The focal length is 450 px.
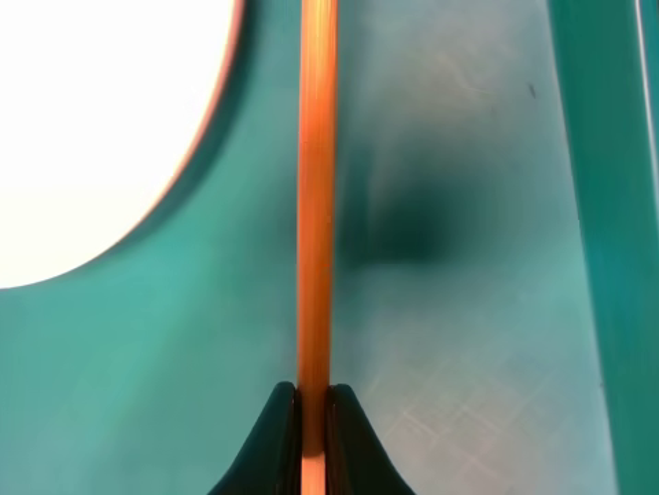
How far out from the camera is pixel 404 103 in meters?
0.12

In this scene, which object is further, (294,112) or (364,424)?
(294,112)

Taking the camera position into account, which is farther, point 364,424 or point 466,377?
point 466,377

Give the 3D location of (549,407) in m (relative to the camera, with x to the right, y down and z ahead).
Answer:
(0.065, 0.047, 0.133)

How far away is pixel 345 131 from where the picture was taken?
0.426 ft

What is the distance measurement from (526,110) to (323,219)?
0.07 m

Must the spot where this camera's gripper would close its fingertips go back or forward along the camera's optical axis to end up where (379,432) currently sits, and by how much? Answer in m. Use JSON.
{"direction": "forward", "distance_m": 0.050}

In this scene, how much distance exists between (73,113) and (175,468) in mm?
130

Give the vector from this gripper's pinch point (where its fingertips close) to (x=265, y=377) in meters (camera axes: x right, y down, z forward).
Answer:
(-0.017, 0.009, 0.053)

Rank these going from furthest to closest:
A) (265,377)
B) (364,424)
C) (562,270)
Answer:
(265,377) → (562,270) → (364,424)

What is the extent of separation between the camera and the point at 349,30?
0.12 m

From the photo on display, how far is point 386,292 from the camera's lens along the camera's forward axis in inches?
5.35

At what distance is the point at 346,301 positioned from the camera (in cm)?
13.9

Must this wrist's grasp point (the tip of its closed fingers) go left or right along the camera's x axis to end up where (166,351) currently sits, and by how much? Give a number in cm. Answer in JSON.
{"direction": "left", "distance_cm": 5.3}

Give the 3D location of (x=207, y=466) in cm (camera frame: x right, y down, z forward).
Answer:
(-4.4, 7.9, 15.9)

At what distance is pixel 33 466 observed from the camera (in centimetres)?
17.6

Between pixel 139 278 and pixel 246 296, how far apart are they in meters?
0.04

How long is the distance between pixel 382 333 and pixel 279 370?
3.7 centimetres

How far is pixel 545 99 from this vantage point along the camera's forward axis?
0.12m

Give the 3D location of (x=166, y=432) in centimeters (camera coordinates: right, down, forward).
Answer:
(-5.9, 6.7, 16.0)

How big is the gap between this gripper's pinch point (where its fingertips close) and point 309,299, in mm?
23

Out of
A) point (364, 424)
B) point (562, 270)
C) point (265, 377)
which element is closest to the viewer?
point (364, 424)

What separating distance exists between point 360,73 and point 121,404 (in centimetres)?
14.2

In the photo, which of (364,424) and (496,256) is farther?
(496,256)

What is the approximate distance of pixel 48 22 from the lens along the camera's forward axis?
0.450ft

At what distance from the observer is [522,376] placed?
0.13 meters
